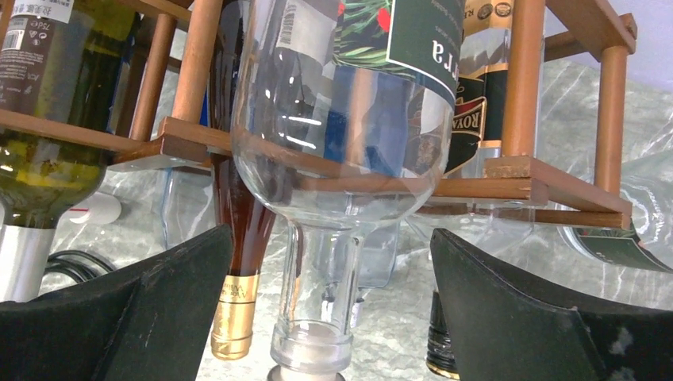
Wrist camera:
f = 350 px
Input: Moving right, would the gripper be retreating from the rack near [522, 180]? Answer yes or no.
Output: no
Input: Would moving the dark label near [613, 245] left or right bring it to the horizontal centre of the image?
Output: left
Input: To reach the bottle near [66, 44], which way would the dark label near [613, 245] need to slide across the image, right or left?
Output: left
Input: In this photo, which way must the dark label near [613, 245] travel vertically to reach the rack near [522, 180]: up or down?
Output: up
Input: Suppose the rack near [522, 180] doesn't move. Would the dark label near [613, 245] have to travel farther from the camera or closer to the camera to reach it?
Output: closer
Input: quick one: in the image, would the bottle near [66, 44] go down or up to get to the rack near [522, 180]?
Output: down
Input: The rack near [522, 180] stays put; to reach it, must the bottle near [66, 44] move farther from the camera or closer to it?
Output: closer
